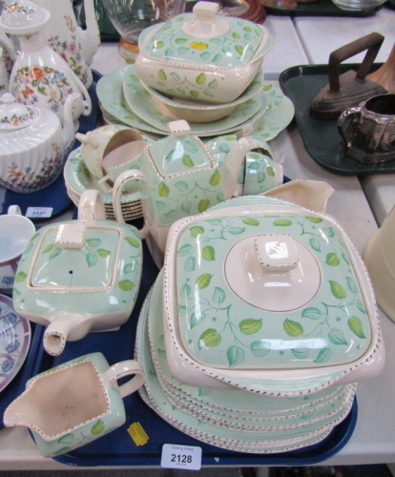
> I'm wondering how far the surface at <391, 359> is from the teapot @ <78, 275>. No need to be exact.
366 mm
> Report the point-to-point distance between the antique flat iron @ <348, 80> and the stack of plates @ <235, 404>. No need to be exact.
603 mm
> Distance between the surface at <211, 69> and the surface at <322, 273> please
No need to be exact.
381 mm
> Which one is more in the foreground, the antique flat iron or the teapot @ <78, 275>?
The teapot
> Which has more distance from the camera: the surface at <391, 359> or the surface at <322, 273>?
The surface at <391, 359>
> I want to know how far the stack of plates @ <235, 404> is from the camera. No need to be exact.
541 mm
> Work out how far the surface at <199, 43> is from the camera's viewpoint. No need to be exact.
805 mm
